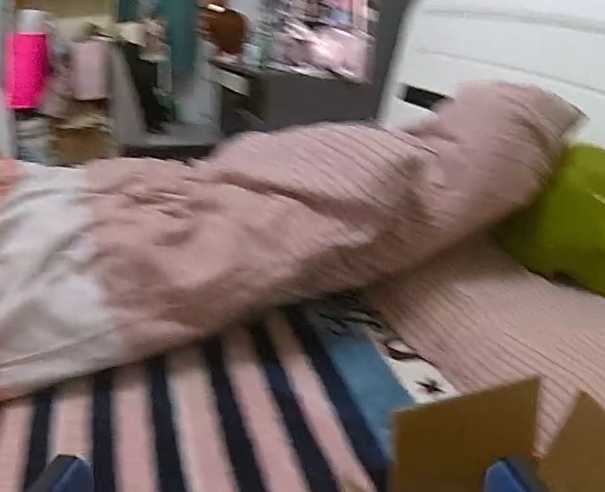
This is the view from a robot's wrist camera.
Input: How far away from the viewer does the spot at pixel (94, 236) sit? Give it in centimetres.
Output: Its depth is about 54.0 cm.
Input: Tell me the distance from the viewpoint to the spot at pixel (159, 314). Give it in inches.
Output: Somewhere near 20.5 in.
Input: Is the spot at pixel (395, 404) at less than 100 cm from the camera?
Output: yep
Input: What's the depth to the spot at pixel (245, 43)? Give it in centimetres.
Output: I'd say 219.5 cm.
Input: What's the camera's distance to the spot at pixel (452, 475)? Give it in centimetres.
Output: The depth is 29.4 cm.
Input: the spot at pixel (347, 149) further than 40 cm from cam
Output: yep
